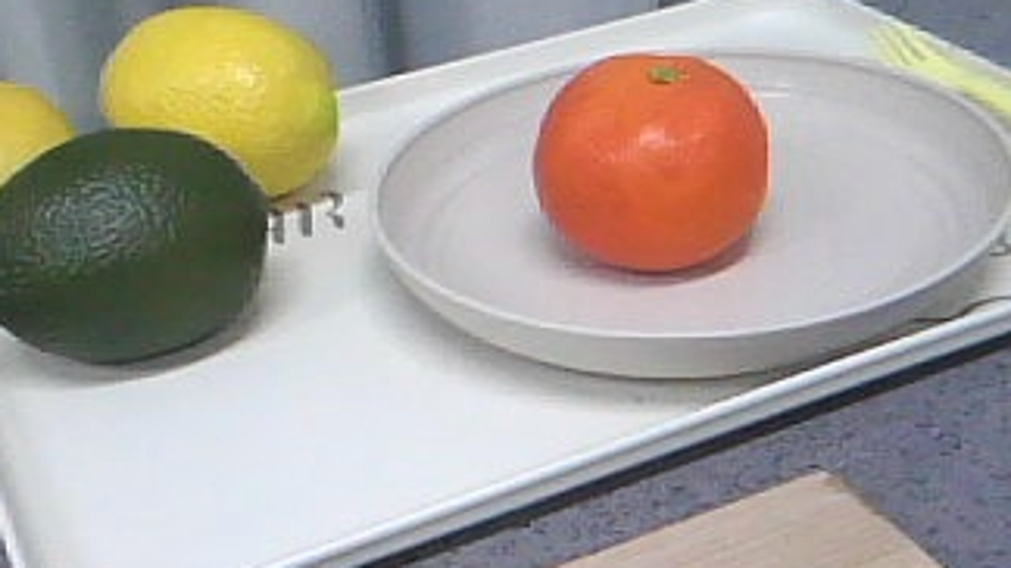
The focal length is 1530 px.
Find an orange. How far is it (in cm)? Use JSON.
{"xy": [650, 163], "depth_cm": 43.8}
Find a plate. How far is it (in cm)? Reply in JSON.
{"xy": [893, 201], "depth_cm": 50.7}
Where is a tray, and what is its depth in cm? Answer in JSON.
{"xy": [179, 491], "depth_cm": 40.5}
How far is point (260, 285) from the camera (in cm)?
49.5
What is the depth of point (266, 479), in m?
0.406
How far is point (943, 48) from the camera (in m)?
0.587
